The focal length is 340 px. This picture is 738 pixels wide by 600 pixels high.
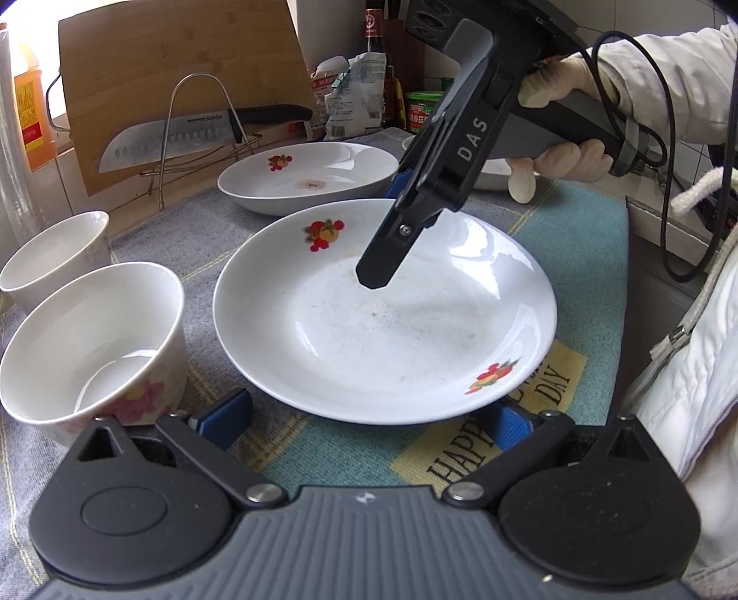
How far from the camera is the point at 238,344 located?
14.9 centimetres

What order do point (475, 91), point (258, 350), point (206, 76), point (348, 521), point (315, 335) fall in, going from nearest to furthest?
point (348, 521) < point (475, 91) < point (258, 350) < point (315, 335) < point (206, 76)

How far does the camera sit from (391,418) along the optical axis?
116 millimetres

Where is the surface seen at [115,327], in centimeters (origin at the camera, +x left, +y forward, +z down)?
(14.5, 16.0, 1.1)

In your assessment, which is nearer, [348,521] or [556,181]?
[348,521]

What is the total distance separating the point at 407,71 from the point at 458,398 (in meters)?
0.667

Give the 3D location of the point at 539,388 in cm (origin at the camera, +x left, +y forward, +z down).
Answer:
(-9.0, 15.8, 4.1)

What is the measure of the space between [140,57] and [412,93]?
465mm

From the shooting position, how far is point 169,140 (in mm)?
322

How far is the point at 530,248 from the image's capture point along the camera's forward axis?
0.863 feet

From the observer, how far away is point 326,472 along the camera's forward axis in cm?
13.1

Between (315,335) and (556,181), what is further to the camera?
(556,181)

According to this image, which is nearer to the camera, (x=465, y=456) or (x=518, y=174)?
(x=465, y=456)

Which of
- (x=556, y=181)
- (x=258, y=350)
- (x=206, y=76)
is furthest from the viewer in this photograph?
(x=556, y=181)

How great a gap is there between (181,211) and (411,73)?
52.9 cm

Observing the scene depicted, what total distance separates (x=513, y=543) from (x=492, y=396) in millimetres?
76

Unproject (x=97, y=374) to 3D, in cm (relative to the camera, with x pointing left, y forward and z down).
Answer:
(15.4, 15.1, 3.8)

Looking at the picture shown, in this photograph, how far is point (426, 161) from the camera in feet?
0.472

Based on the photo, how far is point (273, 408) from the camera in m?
0.152

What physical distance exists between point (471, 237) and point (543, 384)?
0.367 feet

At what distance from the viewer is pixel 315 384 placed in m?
0.154

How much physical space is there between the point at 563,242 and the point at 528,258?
12.1 cm

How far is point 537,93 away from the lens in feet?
0.470
